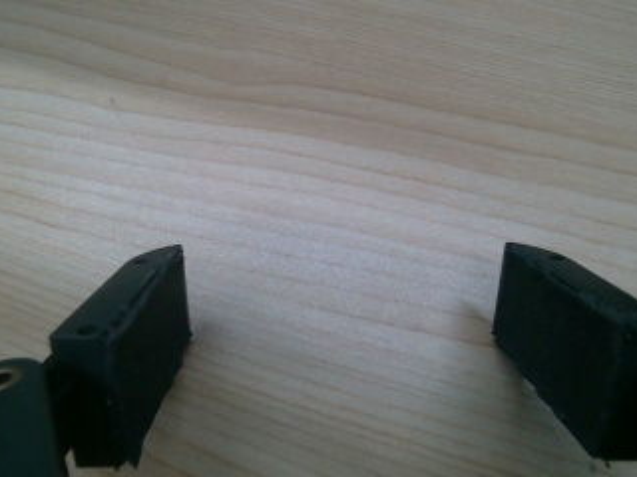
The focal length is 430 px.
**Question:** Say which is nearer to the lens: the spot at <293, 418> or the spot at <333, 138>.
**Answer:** spot at <293, 418>

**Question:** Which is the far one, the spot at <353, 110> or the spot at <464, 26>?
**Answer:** spot at <464, 26>

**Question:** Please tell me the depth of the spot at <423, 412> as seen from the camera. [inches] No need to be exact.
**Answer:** 4

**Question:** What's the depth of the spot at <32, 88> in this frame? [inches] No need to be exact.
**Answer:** 6

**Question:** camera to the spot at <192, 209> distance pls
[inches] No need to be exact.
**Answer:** 5

